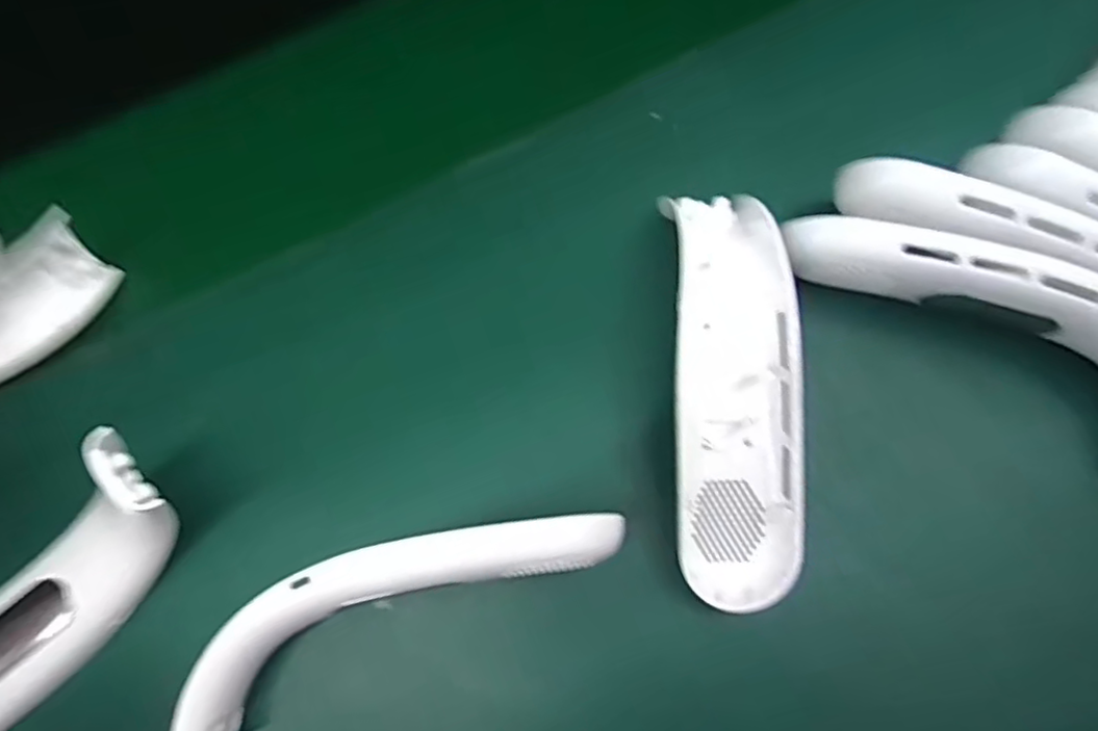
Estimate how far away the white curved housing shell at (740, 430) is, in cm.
29.7
